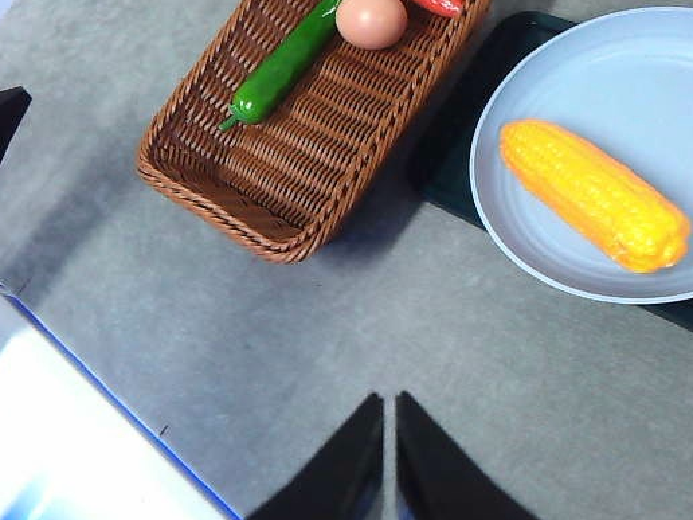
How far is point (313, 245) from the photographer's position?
389 millimetres

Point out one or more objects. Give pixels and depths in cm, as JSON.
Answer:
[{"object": "corn", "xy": [594, 194], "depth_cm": 33.1}, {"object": "green pepper", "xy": [289, 57], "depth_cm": 48.8}, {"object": "brown wicker basket", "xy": [284, 160], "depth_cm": 48.6}]

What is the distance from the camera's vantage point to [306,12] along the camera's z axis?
1.728 ft

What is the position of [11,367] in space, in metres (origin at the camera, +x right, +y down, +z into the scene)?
(-0.287, 0.093, 0.543)

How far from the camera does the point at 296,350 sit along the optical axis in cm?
43.5

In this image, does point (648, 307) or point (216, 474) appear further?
point (216, 474)

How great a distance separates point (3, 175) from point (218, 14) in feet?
0.92

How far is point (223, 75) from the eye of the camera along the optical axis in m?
0.51

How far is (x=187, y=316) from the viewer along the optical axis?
48.7 centimetres

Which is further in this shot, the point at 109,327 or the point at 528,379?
the point at 109,327

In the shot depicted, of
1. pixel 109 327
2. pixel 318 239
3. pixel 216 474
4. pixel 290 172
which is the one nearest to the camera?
pixel 318 239

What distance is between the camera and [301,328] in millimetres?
439

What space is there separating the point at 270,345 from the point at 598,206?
245 millimetres

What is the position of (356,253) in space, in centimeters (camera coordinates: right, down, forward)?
(0.7, -0.5, 44.3)

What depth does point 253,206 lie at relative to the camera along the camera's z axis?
47.4 centimetres

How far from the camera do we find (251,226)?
0.42 m

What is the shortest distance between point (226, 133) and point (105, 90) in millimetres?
202

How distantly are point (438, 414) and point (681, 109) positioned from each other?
0.24 m
